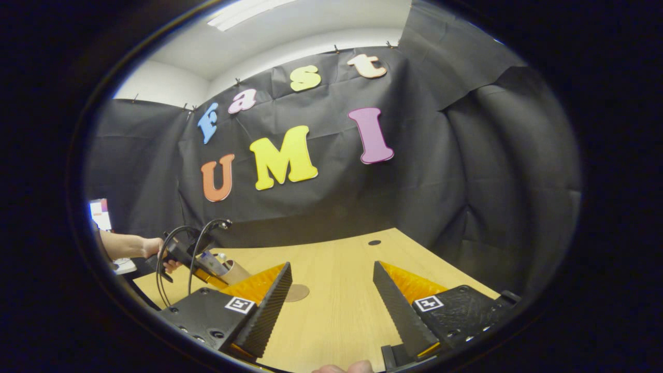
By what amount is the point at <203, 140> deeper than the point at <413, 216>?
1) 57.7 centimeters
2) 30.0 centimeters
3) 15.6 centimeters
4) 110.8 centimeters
2
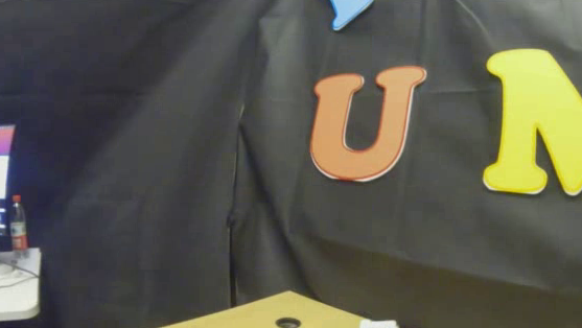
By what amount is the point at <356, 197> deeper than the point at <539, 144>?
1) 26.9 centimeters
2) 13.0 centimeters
1
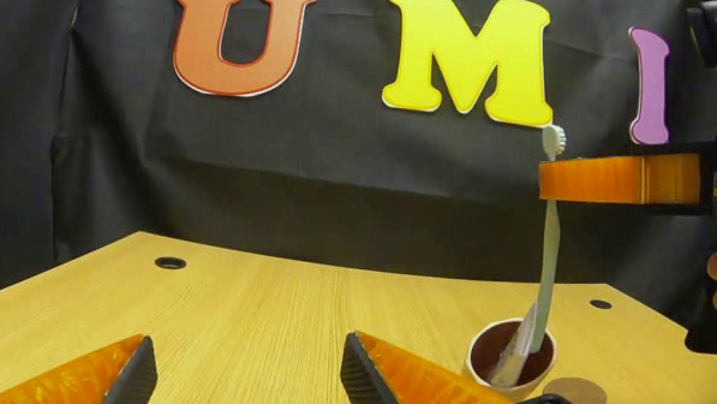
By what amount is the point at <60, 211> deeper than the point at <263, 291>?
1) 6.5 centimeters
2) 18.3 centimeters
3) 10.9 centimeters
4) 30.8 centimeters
3
